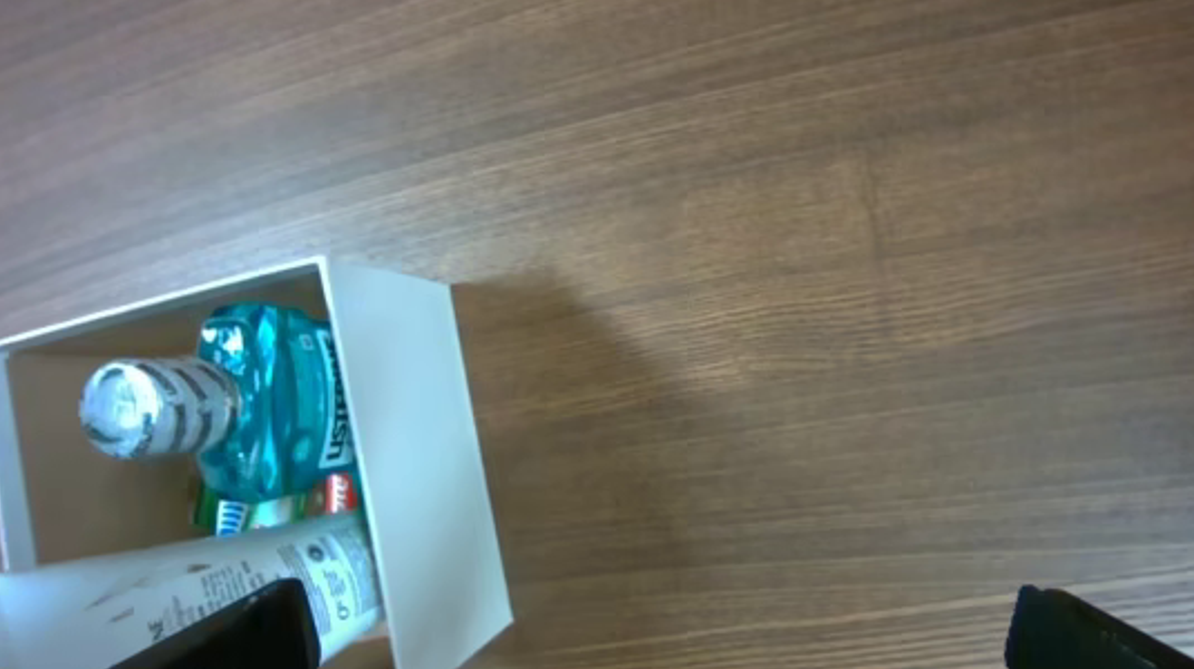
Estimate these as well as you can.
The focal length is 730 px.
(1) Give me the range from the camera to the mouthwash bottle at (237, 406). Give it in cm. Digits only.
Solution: 25.2
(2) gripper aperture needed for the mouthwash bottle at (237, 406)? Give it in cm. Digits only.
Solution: 5.8
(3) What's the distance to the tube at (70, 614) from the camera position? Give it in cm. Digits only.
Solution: 20.4
